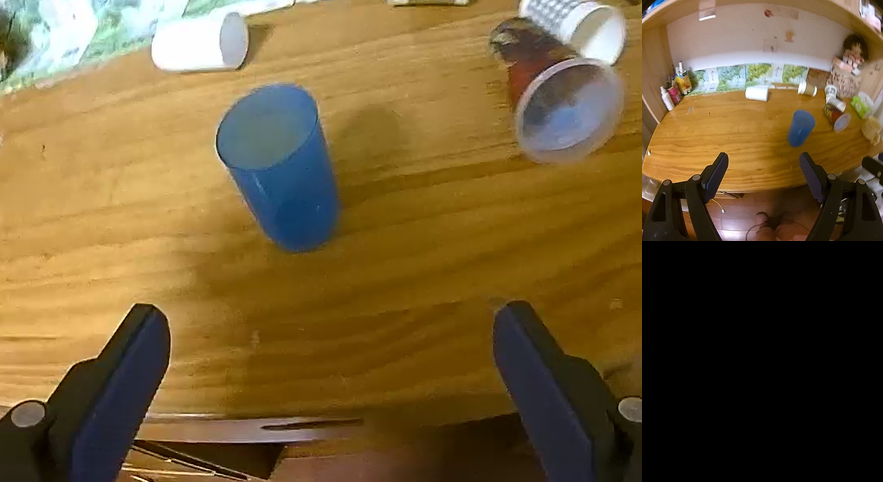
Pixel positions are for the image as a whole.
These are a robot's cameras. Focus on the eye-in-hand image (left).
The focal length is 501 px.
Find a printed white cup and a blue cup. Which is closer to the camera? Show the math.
Printed white cup: pixel (571, 13), depth ≈ 36.7 cm
Blue cup: pixel (281, 162), depth ≈ 27.2 cm
Comparison: 27.2 < 36.7
Closer: blue cup
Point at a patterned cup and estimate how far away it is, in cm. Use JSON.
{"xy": [559, 103], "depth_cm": 34.4}
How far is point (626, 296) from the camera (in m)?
0.276
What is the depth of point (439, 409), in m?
0.279
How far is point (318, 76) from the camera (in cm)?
46.9
